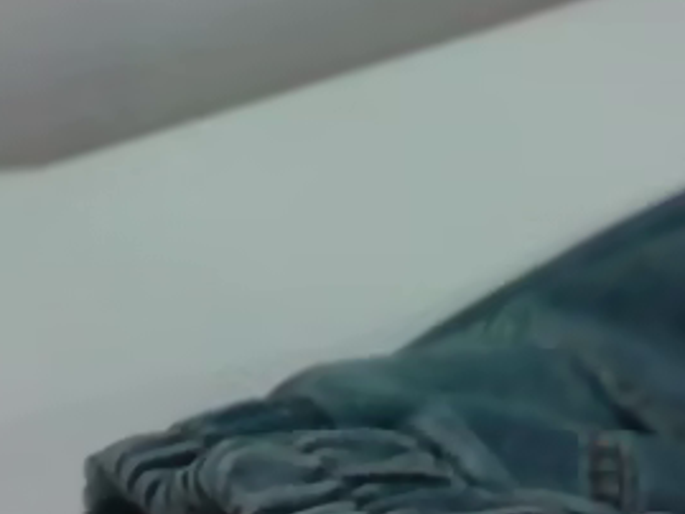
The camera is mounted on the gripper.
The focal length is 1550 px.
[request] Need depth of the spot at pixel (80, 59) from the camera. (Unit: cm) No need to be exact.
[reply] 42 centimetres.
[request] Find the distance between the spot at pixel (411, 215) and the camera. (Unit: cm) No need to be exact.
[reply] Roughly 38 centimetres from the viewpoint.
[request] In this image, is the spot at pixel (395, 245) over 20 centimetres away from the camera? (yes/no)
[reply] Yes
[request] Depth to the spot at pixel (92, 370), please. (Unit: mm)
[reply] 344 millimetres, roughly.
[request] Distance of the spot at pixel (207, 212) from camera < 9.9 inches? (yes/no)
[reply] No
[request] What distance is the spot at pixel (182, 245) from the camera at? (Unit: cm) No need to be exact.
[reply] It's 37 centimetres away.
